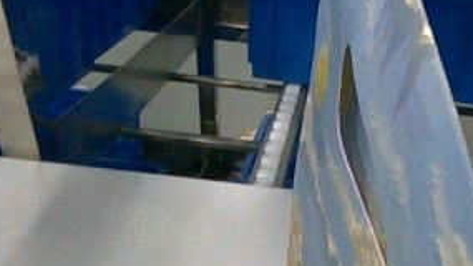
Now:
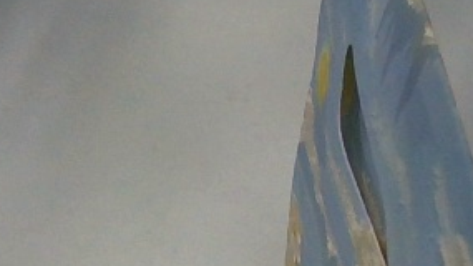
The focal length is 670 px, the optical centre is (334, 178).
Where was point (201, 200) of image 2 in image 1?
out of view
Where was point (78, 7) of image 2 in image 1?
[66, 214]
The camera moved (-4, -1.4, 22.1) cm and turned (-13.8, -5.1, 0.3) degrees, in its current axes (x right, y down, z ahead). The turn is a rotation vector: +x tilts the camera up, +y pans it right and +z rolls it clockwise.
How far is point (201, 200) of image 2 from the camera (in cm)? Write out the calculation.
Match in image 1: out of view, so can't triangulate
Depth by eye ≈ 29.4 cm
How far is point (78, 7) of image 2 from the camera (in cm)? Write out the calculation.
Match in image 1: (66, 214)
Lens distortion: small
Corrected for the turn = (66, 214) rotated by (13.8, 5.1, -0.3) degrees = (129, 54)
Parallax in x = 129 - 78 = 51 px
Pixels from centre = 129 - 334 = -205 px
Depth = (focal length * move right - pixels from centre * move ahead) / parallax = (670 * (-4) - (-205) * 22.1) / 51 = (-2680 - (-4530.5)) / 51 = 1850.5 / 51 = 36.3 cm
